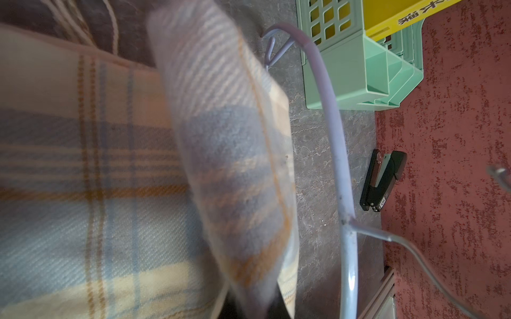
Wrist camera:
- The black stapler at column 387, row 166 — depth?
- The camera is 41.0 centimetres from the black stapler at column 387, row 166.
